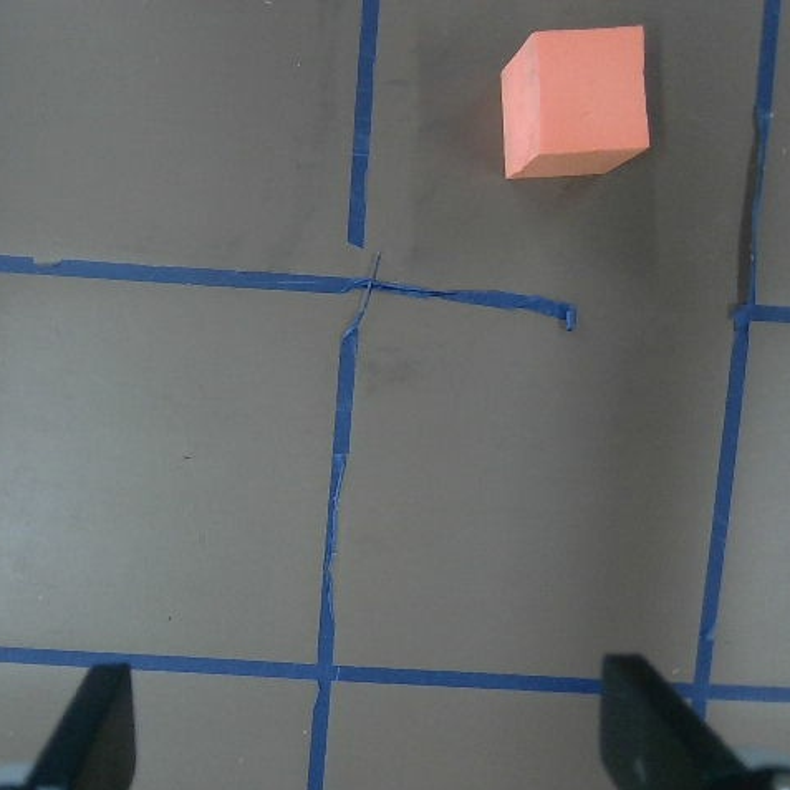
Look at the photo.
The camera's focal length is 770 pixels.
The forward offset of the orange block from the gripper's fingertips along the gripper's axis is 257 mm.
The arm's lateral step to align the jaws with the orange block is 125 mm right.
In tool coordinates, the vertical delta from the gripper's pointing axis to the orange block is 187 mm up.
